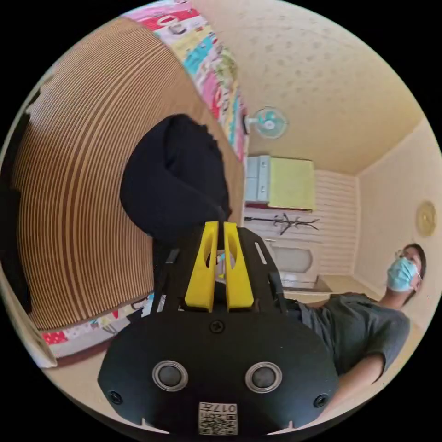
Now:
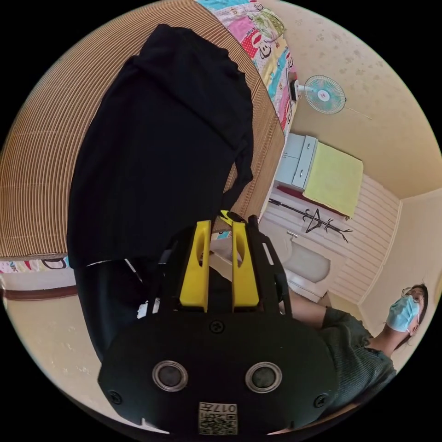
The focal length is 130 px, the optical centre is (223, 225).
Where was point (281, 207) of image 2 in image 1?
[253, 221]
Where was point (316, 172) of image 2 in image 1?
[275, 183]
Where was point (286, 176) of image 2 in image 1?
[250, 195]
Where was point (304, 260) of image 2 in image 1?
[288, 258]
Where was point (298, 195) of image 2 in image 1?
[264, 207]
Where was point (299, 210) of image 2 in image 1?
[269, 218]
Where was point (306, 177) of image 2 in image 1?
[268, 190]
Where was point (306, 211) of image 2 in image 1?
[276, 217]
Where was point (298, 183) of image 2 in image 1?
[262, 198]
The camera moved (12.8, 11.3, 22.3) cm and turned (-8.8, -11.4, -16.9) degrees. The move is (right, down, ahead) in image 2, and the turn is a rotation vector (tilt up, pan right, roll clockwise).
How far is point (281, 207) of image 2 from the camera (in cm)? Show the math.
In image 1: (253, 221)
Lens distortion: small
Corrected for the turn = (253, 221) rotated by (8.8, 11.4, 16.9) degrees = (285, 214)
Shift in y = 214 - 207 = 7 px, too small to triangulate
Depth ~ 223.6 cm
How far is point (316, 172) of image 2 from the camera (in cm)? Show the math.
In image 1: (275, 183)
Lens distortion: too large to triangulate
Depth ~ 155.1 cm
